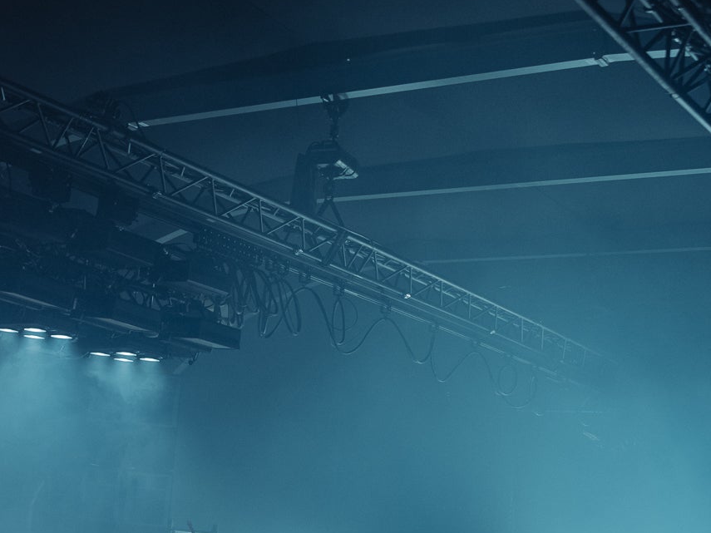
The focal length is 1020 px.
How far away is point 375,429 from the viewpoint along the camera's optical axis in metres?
16.0

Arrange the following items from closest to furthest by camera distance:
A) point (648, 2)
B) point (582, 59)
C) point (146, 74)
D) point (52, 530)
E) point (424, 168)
point (648, 2) < point (582, 59) < point (146, 74) < point (424, 168) < point (52, 530)

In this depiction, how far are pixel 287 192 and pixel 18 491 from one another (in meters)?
5.94

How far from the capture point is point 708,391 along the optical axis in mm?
14455

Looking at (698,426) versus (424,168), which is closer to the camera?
(424,168)

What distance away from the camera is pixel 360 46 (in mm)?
8513

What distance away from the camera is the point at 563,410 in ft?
51.3

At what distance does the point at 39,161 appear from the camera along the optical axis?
24.0 feet

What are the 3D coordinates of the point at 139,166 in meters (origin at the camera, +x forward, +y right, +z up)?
(9.65, -2.08, 0.95)

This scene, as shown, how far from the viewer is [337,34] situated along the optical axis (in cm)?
847

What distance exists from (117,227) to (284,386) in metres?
7.91

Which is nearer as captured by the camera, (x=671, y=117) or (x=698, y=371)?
(x=671, y=117)

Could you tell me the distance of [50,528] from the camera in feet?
45.7

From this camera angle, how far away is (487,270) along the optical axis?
1477 centimetres

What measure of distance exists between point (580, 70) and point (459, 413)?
8.32m

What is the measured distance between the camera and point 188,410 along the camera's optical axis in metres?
15.7

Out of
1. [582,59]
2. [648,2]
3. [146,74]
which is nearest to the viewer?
[648,2]

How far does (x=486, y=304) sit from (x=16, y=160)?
6455mm

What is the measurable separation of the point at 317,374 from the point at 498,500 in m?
3.40

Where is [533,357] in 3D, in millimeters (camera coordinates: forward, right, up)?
(13727, 2329, -1232)

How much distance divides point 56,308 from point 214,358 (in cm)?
777

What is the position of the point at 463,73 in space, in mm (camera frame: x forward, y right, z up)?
(8231, 822, 1496)

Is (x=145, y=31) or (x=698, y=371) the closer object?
(x=145, y=31)
